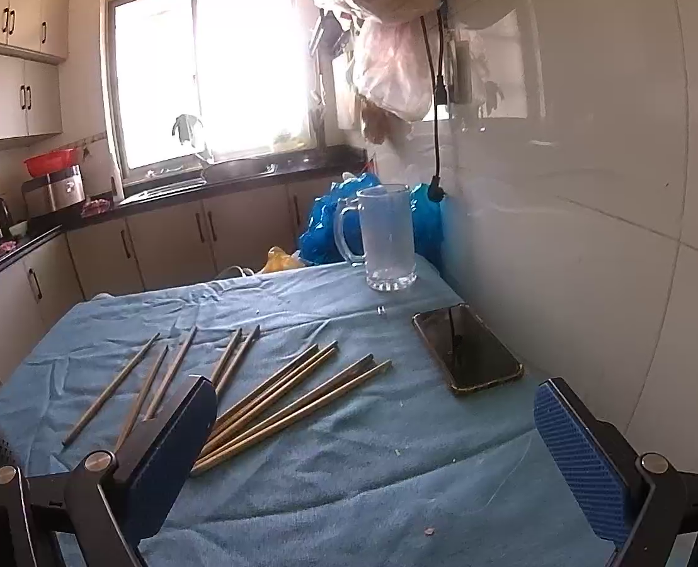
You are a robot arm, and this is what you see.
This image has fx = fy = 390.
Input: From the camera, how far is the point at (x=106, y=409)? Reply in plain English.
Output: 14.2 inches.
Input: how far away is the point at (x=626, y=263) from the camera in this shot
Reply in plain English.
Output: It's about 12.6 inches away.
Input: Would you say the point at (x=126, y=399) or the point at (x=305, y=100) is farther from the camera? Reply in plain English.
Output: I think the point at (x=305, y=100).
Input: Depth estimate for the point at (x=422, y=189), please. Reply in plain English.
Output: It's roughly 32.6 inches from the lens.
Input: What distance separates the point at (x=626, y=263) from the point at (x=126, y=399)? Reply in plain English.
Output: My estimate is 22.2 inches.
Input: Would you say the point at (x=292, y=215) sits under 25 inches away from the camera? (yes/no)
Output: No
